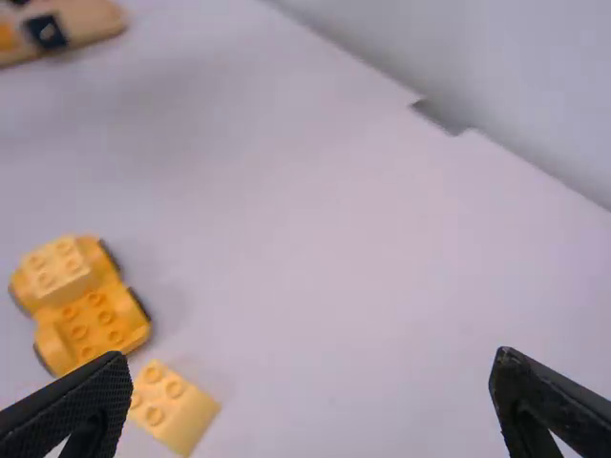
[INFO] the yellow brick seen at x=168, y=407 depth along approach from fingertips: 7.1 cm.
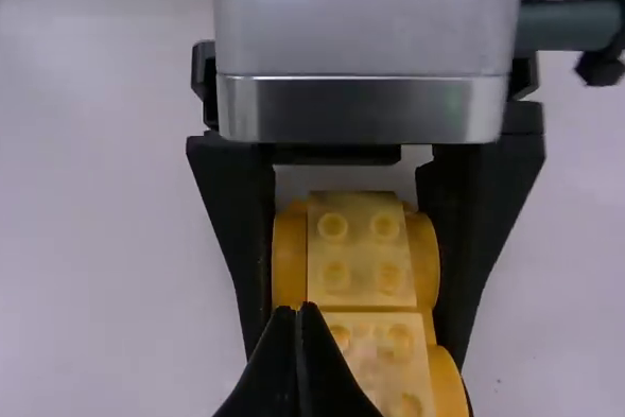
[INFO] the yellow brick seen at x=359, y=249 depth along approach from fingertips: 3.3 cm.
